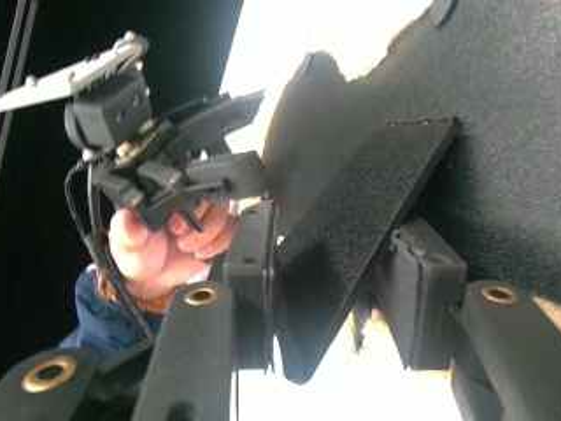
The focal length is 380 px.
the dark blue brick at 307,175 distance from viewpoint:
Not in the image.
closest to lens, the surface at 355,179 or the stiff black strap at 362,230:
The stiff black strap at 362,230.
